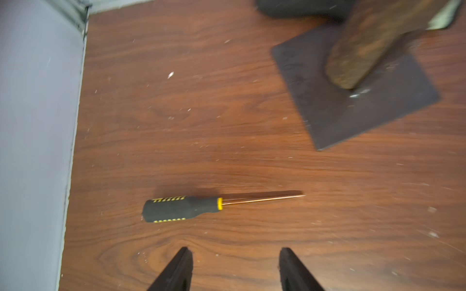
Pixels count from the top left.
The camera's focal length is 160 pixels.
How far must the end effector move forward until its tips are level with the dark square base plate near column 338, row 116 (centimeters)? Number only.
13.6
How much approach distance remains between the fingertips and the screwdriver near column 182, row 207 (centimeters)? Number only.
8.0
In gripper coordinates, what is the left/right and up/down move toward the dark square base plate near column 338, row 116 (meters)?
right by 0.128 and up by 0.040
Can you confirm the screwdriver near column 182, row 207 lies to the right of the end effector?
No
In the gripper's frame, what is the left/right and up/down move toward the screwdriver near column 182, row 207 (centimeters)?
left by 5.9 and down by 4.5
